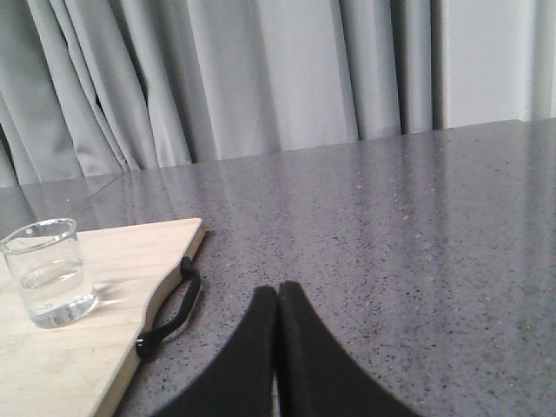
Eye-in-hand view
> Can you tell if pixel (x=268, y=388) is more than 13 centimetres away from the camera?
No
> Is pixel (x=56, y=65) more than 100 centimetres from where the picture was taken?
No
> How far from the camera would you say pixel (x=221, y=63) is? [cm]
Estimated at 69.1 centimetres.
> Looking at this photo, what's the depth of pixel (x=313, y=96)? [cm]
The camera is 71.2 centimetres from pixel (x=313, y=96).
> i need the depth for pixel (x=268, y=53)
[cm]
Maybe 69.3 centimetres.
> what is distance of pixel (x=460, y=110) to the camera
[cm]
I'd say 71.4 centimetres.
